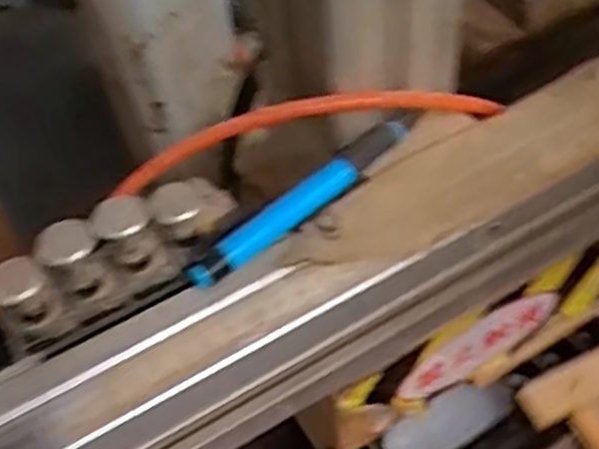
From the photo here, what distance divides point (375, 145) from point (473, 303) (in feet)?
0.33

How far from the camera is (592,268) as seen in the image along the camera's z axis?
1.398ft

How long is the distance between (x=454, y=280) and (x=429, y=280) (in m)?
0.02

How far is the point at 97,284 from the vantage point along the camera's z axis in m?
0.29

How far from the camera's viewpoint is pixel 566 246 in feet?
1.26

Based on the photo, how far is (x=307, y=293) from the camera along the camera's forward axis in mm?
293

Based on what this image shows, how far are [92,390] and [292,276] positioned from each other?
8.4cm

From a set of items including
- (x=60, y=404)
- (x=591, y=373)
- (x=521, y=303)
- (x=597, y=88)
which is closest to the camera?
(x=60, y=404)

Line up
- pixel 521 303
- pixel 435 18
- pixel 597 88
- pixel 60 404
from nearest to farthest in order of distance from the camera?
pixel 60 404, pixel 435 18, pixel 597 88, pixel 521 303

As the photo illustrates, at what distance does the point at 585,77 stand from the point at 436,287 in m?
0.12

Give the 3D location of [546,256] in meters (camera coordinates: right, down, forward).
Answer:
(0.124, 0.016, 0.378)

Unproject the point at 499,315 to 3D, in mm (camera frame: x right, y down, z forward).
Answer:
(105, 48, 394)

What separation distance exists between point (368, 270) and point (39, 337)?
0.13 meters

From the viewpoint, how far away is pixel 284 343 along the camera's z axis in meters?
0.29

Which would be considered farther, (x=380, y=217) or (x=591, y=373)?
(x=591, y=373)

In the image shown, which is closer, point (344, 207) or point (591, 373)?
point (344, 207)

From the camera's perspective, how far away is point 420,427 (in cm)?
52.3

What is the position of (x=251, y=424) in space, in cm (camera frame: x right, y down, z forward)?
(-2.1, 8.6, 32.7)

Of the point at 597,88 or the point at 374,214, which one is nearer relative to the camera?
the point at 374,214

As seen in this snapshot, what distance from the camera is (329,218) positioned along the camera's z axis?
11.92 inches

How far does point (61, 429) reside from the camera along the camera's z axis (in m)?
0.27

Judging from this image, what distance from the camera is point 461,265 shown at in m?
0.34

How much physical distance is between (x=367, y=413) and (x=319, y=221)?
0.430 ft
